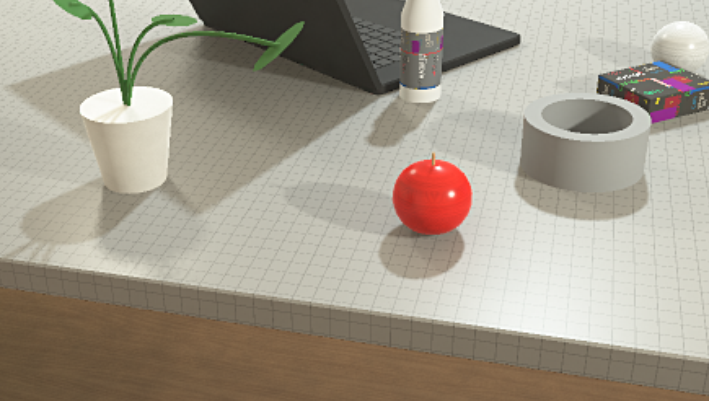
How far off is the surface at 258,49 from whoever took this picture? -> 46.9 inches
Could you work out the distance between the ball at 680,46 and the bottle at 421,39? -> 10.7 inches
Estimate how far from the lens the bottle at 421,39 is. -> 39.6 inches
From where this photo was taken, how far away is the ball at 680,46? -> 41.6 inches
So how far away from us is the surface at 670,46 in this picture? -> 41.8 inches
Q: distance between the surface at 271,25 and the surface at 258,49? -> 2.9 inches
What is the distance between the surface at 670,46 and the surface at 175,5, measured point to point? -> 25.9 inches
